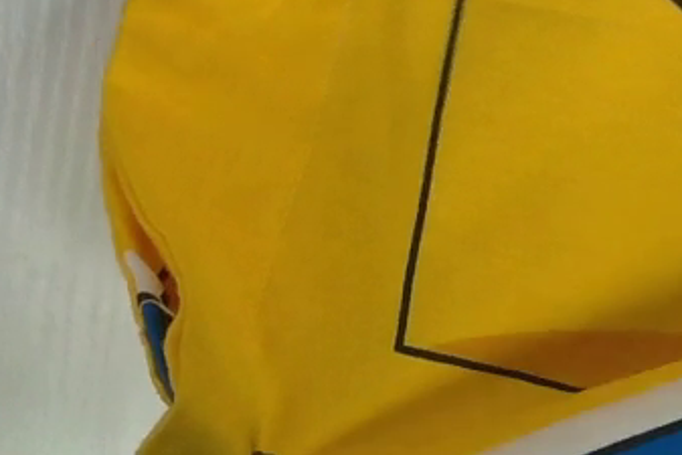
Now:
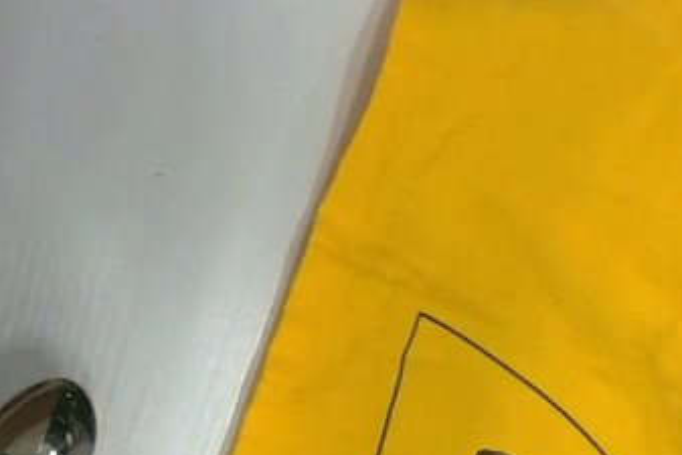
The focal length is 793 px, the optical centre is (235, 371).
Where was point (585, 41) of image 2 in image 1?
out of view
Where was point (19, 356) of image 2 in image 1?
out of view
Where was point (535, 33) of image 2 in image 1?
out of view
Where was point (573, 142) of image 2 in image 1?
out of view
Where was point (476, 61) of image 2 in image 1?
out of view
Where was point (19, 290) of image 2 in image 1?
out of view
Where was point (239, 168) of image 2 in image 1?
out of view
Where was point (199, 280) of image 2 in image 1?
out of view
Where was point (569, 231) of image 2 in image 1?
out of view
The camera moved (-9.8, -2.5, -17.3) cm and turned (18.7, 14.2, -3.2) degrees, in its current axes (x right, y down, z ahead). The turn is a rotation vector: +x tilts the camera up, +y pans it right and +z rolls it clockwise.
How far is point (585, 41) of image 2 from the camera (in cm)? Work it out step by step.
Match in image 1: out of view, so can't triangulate
Depth ~ 33.5 cm
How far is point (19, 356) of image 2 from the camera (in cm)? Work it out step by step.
Match in image 1: out of view, so can't triangulate
Depth ~ 29.4 cm
